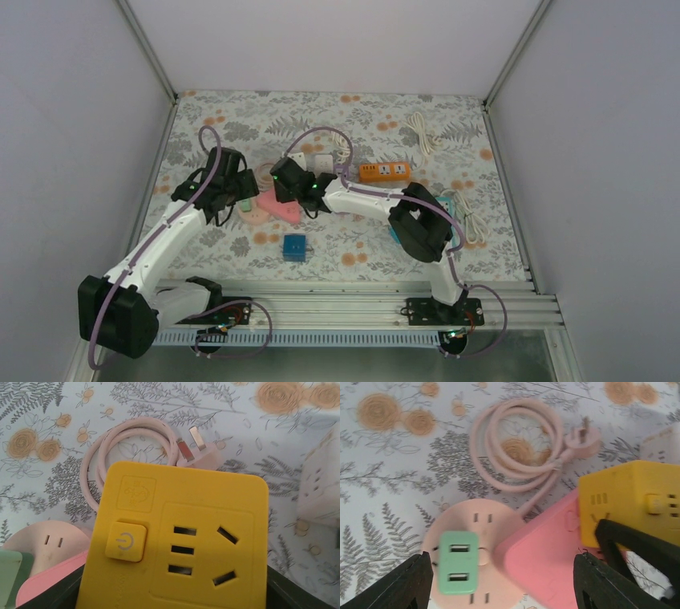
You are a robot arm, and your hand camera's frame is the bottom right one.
### In the real world, how wide is the green adapter at (457, 562)?
3.1 centimetres, roughly.

### How much length does the green adapter at (457, 562) have?
Probably 4.6 centimetres.

### The round pink socket at (483, 530) and the flat pink power strip at (544, 563): distance?
Estimated: 5.6 centimetres.

### What depth does the camera see the green adapter at (457, 562) at?
The green adapter at (457, 562) sits about 18.0 centimetres away.

